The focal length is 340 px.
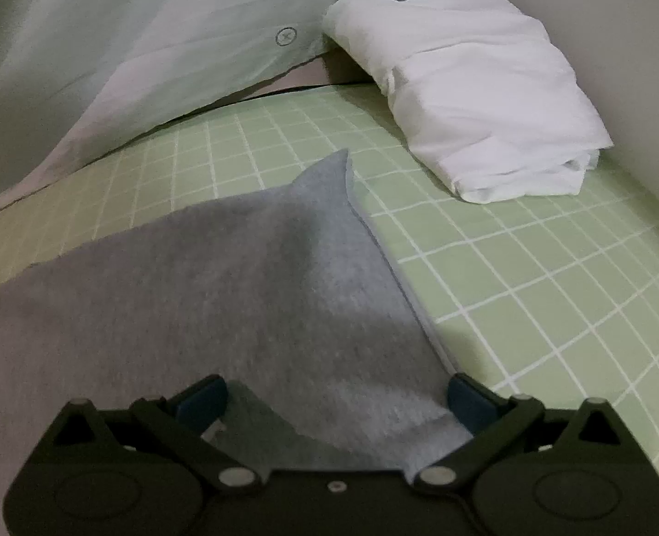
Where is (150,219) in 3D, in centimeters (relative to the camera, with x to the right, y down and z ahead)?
(-14.6, -4.1, 25.0)

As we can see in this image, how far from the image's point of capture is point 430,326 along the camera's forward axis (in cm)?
17.1

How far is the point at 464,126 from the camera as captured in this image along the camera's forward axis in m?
0.258

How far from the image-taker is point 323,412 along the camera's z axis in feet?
0.463

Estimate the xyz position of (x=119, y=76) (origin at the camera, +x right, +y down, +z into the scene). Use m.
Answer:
(-0.251, -0.232, 0.305)

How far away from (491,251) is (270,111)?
0.318 m

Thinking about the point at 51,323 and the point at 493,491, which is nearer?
the point at 493,491

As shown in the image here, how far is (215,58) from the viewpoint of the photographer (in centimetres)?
34.4

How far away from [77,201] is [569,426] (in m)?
0.414

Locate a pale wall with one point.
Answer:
[646,66]

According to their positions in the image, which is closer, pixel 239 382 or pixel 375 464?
pixel 375 464

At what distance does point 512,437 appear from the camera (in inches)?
2.46

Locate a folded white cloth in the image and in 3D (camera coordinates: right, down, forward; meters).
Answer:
[480, 89], at (0.139, -0.171, 0.269)

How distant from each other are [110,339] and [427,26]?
0.410 m

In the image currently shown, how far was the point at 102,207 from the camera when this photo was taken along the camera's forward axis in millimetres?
273

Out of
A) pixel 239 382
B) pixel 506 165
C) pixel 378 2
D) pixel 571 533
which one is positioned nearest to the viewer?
pixel 571 533

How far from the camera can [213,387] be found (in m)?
0.116

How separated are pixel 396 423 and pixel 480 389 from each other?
0.161 ft

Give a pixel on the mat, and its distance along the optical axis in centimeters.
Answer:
[540, 273], 19.9 centimeters

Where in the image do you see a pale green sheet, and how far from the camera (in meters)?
[126,43], 0.281 meters

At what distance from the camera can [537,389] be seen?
0.472 ft
